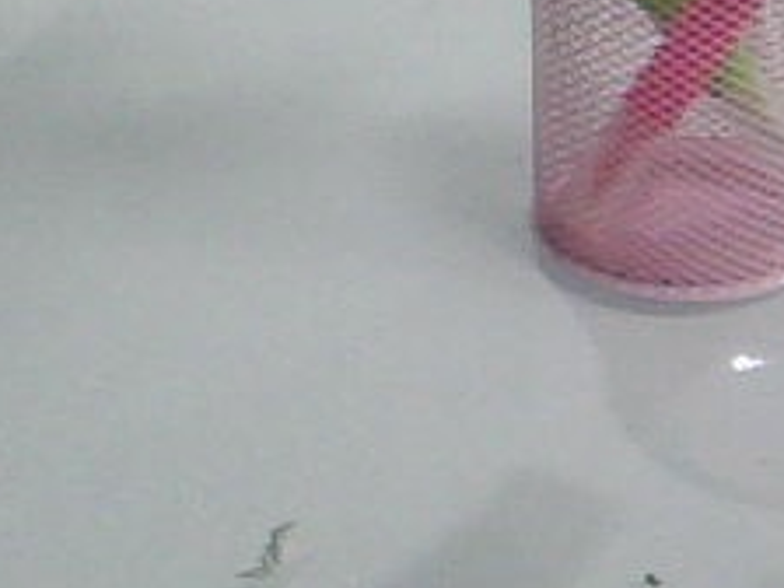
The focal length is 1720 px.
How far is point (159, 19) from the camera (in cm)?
59.3
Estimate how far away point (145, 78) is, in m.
0.55
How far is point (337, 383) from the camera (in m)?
0.40
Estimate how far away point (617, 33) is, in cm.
39.7
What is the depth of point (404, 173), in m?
0.50
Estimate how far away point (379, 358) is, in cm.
41.0
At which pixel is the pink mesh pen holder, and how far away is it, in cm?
(694, 92), 40.1 cm
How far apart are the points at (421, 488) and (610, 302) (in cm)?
7.7
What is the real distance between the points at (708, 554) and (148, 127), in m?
0.25
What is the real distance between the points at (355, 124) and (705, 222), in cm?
14.9
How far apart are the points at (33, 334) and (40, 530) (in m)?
0.08
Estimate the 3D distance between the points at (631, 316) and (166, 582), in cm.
13.0
